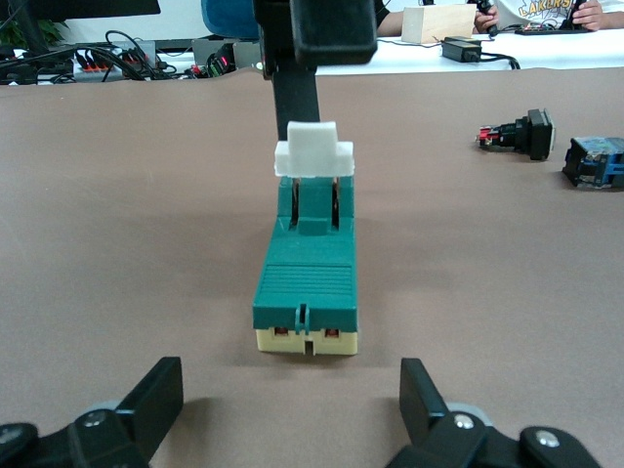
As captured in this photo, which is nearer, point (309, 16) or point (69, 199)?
point (309, 16)

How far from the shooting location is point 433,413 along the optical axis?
0.113m

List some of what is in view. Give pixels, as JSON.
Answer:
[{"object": "shirt", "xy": [547, 8]}]

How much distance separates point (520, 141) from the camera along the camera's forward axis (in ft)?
1.147

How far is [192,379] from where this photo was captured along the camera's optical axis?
0.158m

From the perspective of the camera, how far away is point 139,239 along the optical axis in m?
0.251

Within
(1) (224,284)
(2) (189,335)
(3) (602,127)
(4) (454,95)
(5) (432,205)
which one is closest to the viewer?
(2) (189,335)

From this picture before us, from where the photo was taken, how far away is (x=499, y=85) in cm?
58.6

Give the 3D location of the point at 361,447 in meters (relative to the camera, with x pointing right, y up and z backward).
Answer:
(0.018, -0.075, -0.131)

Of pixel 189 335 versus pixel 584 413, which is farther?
pixel 189 335

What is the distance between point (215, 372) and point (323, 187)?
0.105 meters

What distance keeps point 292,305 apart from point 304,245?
0.041 metres

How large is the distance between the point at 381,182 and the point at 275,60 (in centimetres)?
14.4

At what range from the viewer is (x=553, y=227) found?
0.247m

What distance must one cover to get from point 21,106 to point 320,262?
2.070 feet

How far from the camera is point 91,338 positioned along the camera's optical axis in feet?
0.588

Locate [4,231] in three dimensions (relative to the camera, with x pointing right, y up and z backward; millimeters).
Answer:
(-217, 2, -266)

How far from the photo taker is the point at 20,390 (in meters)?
0.156
